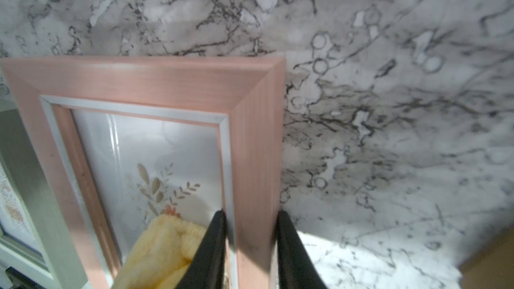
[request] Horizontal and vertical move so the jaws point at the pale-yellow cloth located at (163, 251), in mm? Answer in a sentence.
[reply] The horizontal and vertical correction to target the pale-yellow cloth located at (163, 251) is 44 mm left and 9 mm down.
